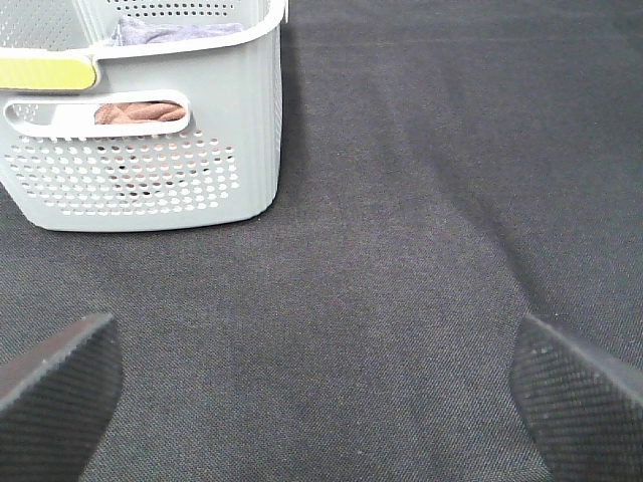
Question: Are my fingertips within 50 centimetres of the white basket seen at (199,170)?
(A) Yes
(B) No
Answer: A

